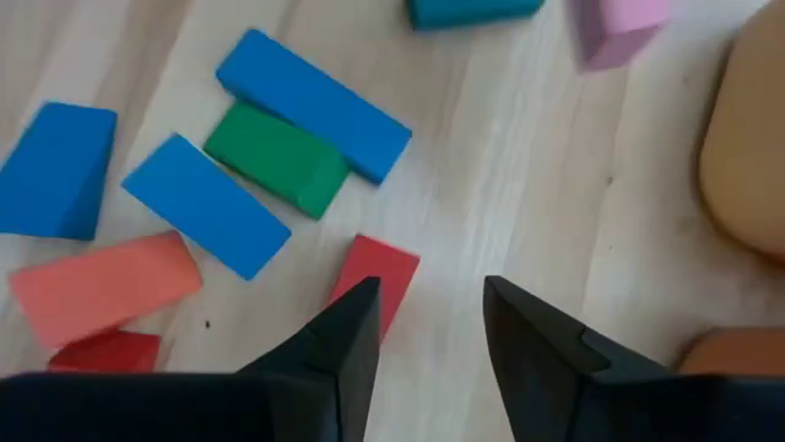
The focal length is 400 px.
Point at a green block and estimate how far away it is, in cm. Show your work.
Location: (276, 156)
Edges: (221, 122), (336, 190)
Size in pixels = √((336 - 221)² + (190 - 122)²) = 134 px
Actual size ≈ 6.2 cm
Depth = focal length × actual size / size in pixels = 400 × 6.2 / 134 = 18.5 cm
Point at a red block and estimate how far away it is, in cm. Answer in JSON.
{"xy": [382, 262], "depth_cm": 16.9}
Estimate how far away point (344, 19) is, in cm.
20.3
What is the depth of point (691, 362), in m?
0.203
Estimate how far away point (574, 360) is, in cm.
6.2
